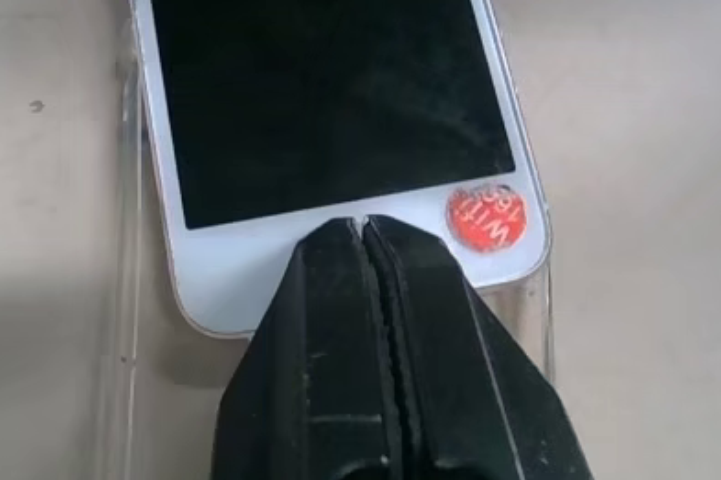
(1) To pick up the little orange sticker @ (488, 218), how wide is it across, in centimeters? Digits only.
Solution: 1
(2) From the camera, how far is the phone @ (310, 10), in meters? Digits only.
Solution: 0.11
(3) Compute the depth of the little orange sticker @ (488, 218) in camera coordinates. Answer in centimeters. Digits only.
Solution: 10
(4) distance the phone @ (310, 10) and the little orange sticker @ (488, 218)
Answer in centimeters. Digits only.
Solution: 4
